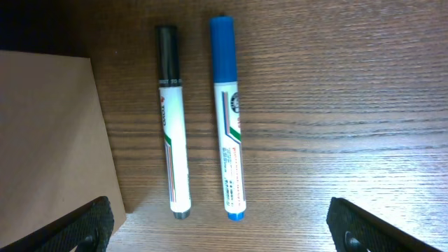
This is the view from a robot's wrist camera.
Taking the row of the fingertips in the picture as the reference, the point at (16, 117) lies above it.
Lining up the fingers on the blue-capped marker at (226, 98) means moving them 0 cm right and 3 cm up.
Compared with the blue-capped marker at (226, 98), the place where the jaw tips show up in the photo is lower.
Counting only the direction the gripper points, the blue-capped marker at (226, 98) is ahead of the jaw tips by 7 cm.
